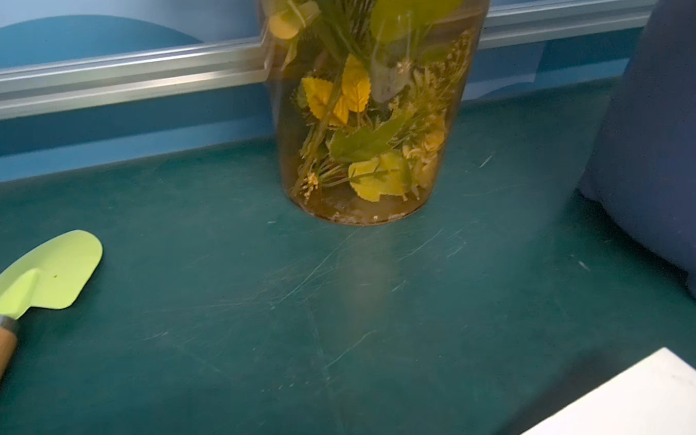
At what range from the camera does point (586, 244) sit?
0.873ft

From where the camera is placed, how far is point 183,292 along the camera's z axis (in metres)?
0.214

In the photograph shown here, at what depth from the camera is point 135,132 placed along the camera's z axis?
13.31 inches

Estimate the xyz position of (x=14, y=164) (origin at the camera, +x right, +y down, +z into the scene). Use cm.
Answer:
(-33.5, -5.0, 31.5)

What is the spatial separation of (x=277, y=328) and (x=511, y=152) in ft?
0.889

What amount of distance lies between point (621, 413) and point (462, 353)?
0.071 meters

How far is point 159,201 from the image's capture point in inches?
10.99

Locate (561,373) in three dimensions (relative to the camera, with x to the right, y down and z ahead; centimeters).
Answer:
(11.3, 7.9, 19.3)

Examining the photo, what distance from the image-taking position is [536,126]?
38.5 cm

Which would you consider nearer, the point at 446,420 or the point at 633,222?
the point at 446,420

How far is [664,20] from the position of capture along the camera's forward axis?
221mm

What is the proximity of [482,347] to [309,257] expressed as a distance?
0.119 m

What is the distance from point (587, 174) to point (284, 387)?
27.5 centimetres

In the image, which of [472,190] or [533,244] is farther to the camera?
[472,190]

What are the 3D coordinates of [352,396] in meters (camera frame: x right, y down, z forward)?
(0.002, 0.088, 0.175)

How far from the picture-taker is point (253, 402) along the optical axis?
0.553 feet

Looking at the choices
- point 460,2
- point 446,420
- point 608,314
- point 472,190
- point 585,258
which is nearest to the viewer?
point 446,420

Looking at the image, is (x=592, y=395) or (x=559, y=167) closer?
(x=592, y=395)

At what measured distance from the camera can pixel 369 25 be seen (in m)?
0.189

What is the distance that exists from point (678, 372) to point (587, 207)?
0.135 metres

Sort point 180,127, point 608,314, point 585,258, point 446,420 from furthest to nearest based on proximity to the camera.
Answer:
1. point 180,127
2. point 585,258
3. point 608,314
4. point 446,420

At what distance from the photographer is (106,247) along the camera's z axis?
23.9 centimetres

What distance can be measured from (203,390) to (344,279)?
0.347ft
